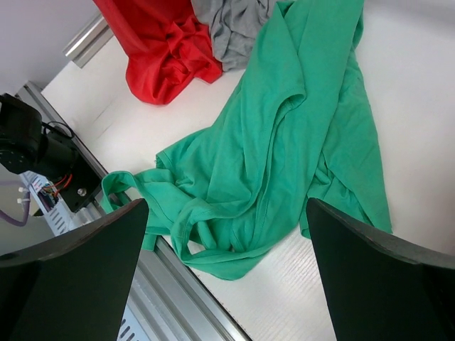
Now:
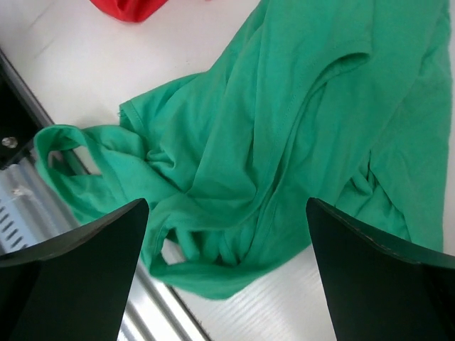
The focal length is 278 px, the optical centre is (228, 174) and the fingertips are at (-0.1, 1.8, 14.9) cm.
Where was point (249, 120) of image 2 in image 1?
[240, 147]
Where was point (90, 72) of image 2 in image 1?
[135, 139]
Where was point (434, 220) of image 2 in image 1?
[378, 195]
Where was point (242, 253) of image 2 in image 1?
[247, 242]
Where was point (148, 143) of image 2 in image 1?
[176, 176]
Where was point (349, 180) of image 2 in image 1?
[314, 177]
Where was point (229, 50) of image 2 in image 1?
[224, 110]
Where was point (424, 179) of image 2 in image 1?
[365, 168]
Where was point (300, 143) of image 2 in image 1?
[277, 158]
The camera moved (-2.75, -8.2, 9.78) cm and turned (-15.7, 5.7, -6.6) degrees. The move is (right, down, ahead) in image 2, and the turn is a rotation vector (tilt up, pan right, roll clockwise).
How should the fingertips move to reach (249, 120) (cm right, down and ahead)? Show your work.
Match in image 1: (240, 147)
Lens distortion: small
Corrected for the turn = (240, 147) rotated by (15.7, -5.7, 6.6) degrees = (220, 66)
Parallax in y = 66 - 120 = -54 px
Pixels from centre = 66 - 174 = -108 px
Depth = (focal length × move down - pixels from centre × move ahead) / parallax = (278 × (-8.2) - (-108) × 9.78) / (-54) = (-2279.6 - (-1056.24)) / (-54) = -1223.36 / (-54) = 22.7 cm
Right of the camera = (x - centre x) × depth / focal length = (249 - 228) × 22.7 / 278 = 1.7 cm
Down from the camera = (y - centre y) × depth / focal length = (120 - 174) × 22.7 / 278 = -4.4 cm
Offset = (right, down, depth) - fingertips = (1.7, -4.4, 22.7) - (-0.1, 1.8, 14.9) = (1.8, -6.2, 7.8) cm
Would closing now pinch that exact spot? no
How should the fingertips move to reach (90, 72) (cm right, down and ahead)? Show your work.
Match in image 1: (135, 139)
Lens distortion: small, but the point shifts too little to triangulate reliably
Estimated depth ≈ 31.7 cm
Right of the camera ≈ -15.9 cm
Down from the camera ≈ -11.8 cm
Offset = (right, down, depth) - fingertips = (-15.9, -11.8, 31.7) - (-0.1, 1.8, 14.9) = (-15.8, -13.6, 16.8) cm
Would closing now pinch that exact spot? no
